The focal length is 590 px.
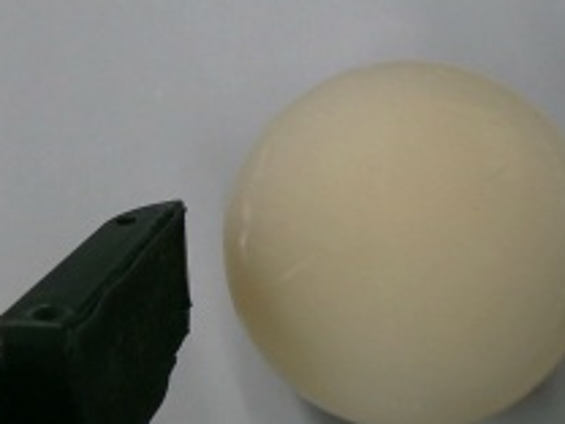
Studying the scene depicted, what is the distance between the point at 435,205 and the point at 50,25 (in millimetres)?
115

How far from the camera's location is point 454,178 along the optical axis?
0.098m

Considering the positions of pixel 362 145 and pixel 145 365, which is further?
pixel 362 145

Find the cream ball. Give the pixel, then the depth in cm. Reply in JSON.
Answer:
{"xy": [408, 243], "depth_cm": 9.8}

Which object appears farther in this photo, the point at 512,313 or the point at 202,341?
the point at 202,341

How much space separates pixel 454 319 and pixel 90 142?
0.327 feet

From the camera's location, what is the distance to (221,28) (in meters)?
0.149

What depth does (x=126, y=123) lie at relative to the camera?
15.0 cm

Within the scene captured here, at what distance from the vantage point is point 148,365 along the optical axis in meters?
0.081

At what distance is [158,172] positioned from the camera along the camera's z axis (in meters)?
0.146

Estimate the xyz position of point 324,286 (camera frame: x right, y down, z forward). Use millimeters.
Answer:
(7, 13, 101)

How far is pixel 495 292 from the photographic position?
9.4 cm

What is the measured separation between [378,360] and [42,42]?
0.395 ft

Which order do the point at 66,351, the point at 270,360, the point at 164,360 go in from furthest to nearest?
the point at 270,360 → the point at 164,360 → the point at 66,351

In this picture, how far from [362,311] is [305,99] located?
4.0 centimetres

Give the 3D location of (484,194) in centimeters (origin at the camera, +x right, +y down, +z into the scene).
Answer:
(3.4, -0.3, 9.7)

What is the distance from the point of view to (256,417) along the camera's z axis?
0.434 ft

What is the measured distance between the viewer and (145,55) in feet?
0.498
